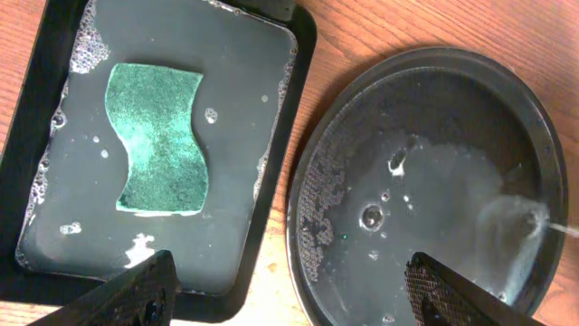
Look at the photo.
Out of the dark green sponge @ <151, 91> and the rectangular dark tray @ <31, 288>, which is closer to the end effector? It would be the dark green sponge.
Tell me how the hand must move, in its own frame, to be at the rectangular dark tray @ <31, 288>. Go 19.0 cm to the left, 10.4 cm down and 8.0 cm forward.
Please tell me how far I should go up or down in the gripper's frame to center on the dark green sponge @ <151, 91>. The up/down move of the end effector in its own frame that lines it up with the dark green sponge @ <151, 91> is 2.3 cm up.
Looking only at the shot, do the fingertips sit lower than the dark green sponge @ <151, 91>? Yes.
